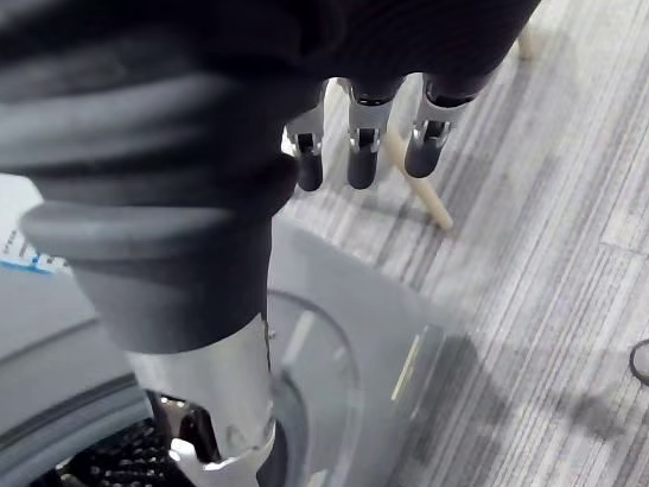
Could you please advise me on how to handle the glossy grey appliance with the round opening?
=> Avoid knocking or scratching its surface.
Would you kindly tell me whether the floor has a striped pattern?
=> Yes, it is striped.
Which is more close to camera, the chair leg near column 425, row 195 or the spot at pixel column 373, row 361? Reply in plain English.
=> The nearer to the camera, of the chair leg near column 425, row 195 and the spot at pixel column 373, row 361, is the spot at pixel column 373, row 361.
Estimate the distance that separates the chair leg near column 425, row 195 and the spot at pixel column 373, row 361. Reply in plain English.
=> The direct distance between the chair leg near column 425, row 195 and the spot at pixel column 373, row 361 works out to 27.6 cm.
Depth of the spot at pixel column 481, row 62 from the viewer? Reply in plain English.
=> From the lens, the spot at pixel column 481, row 62 is about 8.5 cm away.
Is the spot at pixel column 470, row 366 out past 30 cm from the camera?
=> Yep
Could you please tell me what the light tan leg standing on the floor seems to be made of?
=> It seems to be made of wood.
